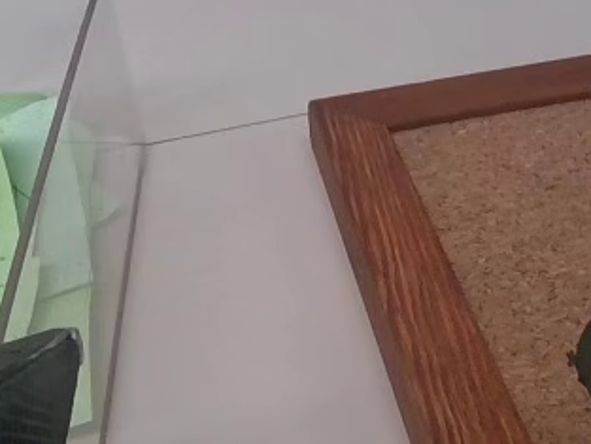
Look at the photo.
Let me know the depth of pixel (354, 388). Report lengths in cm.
16.4 cm.

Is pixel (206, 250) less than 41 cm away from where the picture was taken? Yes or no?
yes

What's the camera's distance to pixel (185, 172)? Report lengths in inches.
I'd say 9.0 in.

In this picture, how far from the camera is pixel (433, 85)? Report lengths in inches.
Depth: 8.9 in.

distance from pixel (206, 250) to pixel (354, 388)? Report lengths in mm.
Around 61 mm.

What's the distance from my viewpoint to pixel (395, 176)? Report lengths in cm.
I'd estimate 19.6 cm.

